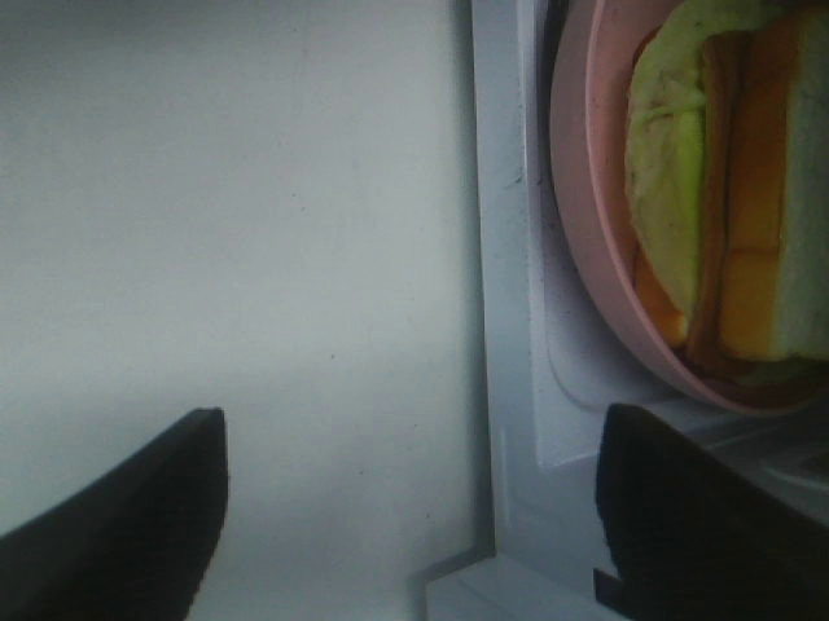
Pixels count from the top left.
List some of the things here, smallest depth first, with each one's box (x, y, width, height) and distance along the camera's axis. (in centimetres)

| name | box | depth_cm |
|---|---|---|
| pink bowl | [551, 0, 256, 415] | 23.5 |
| gray plastic tray | [429, 0, 400, 621] | 24.8 |

